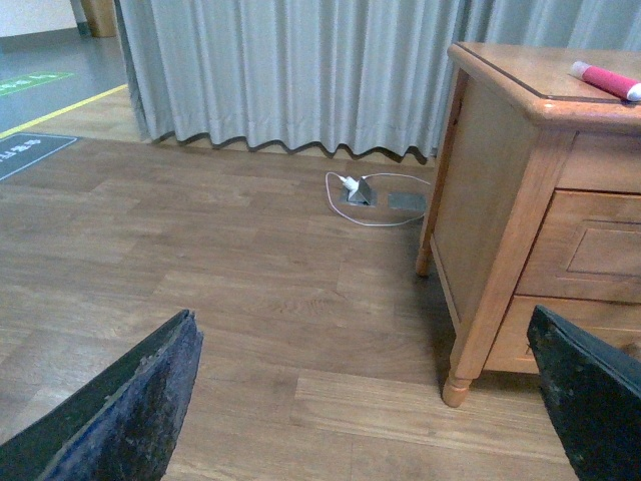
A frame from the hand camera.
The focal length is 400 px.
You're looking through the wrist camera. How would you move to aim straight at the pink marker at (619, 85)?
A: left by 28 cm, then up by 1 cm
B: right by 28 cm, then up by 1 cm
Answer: B
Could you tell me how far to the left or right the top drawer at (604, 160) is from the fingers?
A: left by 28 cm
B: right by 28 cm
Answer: B
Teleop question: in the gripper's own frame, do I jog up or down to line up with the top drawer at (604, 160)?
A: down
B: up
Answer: A
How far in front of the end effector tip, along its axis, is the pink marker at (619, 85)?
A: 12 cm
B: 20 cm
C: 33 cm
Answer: C
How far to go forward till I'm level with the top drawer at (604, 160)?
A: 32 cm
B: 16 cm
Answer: A
